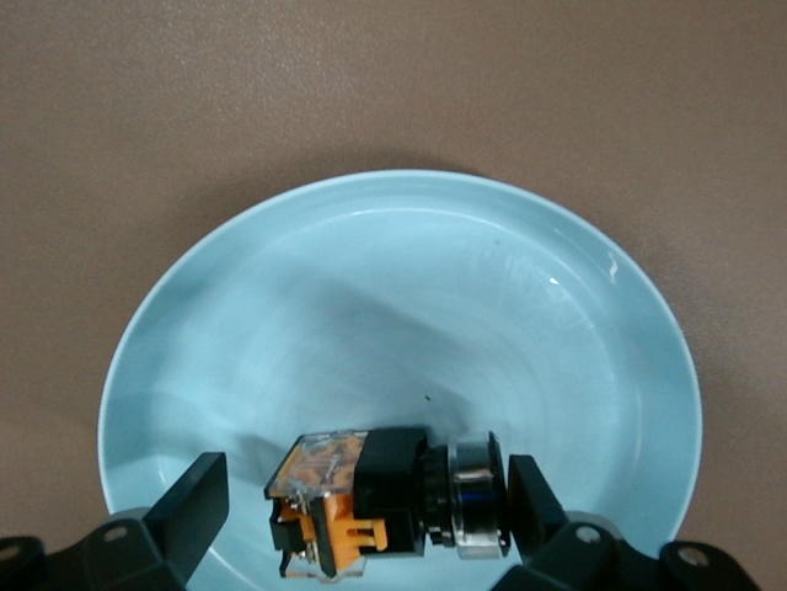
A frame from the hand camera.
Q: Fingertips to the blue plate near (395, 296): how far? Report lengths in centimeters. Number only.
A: 6.6
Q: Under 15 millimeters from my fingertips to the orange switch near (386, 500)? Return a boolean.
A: false
